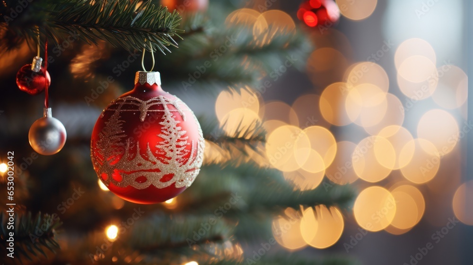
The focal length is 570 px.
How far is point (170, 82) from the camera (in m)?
0.532
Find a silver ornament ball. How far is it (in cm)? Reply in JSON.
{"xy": [47, 134], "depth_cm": 40.3}
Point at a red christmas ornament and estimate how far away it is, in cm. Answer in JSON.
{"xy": [147, 143], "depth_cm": 40.3}
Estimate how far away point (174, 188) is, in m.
0.421
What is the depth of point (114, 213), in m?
0.548
